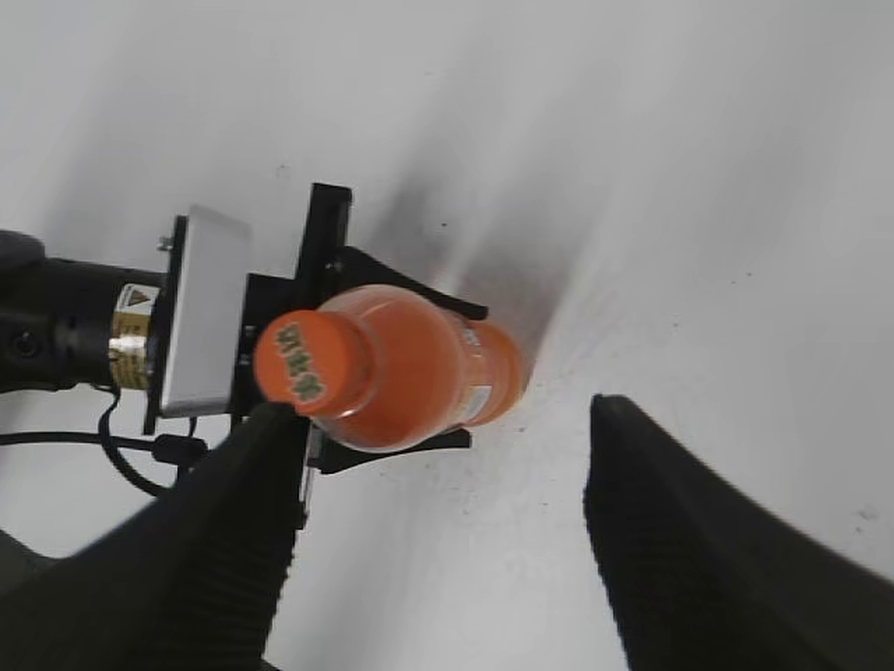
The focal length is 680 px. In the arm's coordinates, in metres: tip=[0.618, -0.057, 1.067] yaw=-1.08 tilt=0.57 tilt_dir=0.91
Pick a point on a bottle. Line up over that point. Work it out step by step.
Bottle: at (386, 369)
Where the gripper would land: (560, 396)
Error right in the image ≈ -0.037 m
Error up in the image ≈ 0.015 m
Image right, in the arm's axes = (cos(yaw), sin(yaw)) = (cos(-1.08), sin(-1.08)) = (0.471, -0.882)
Image up, in the arm's axes = (-sin(yaw), cos(yaw)) = (0.882, 0.471)
Move = error right * image right + error up * image up = -0.037 * (0.471, -0.882) + 0.015 * (0.882, 0.471) = (-0.004, 0.040) m
Target = tip + move = (0.618, -0.057) + (-0.004, 0.040) = (0.614, -0.017) m
Distance to move = sqrt((-0.004)^2 + 0.040^2) = 0.040 m
Lined up already (within 0.02 m)? 0.040 >= 0.02, so no
